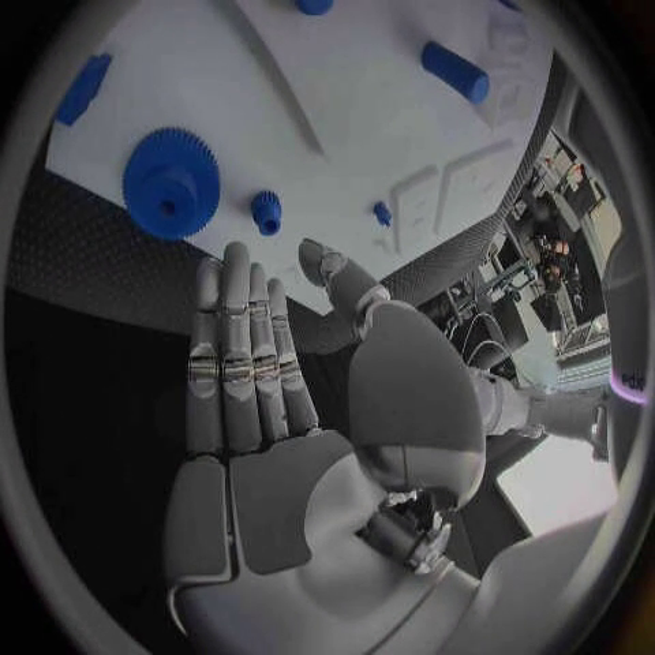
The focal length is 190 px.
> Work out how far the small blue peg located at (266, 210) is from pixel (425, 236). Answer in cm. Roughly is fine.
around 23 cm
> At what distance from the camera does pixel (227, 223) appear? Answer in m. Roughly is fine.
around 0.12 m
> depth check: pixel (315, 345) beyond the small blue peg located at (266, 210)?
yes
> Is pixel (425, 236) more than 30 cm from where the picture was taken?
no
